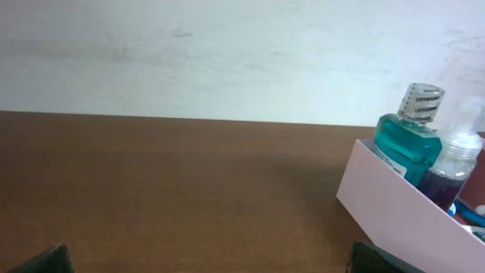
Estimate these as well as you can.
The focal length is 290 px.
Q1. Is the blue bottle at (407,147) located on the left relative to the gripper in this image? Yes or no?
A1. no

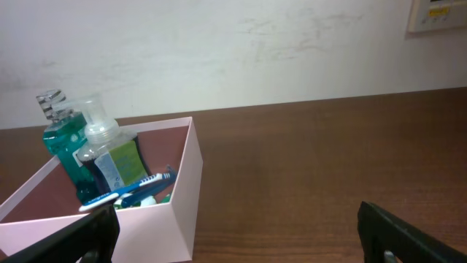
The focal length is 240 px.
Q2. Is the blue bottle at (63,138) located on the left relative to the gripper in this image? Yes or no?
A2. yes

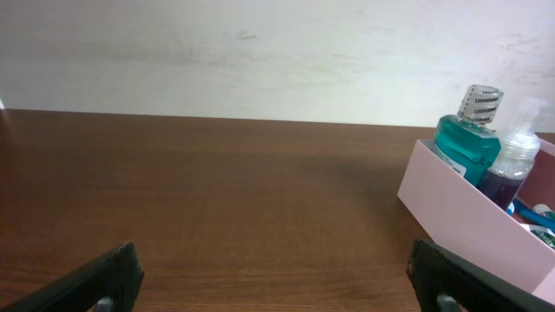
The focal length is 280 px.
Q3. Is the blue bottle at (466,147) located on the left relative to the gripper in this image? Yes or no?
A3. no

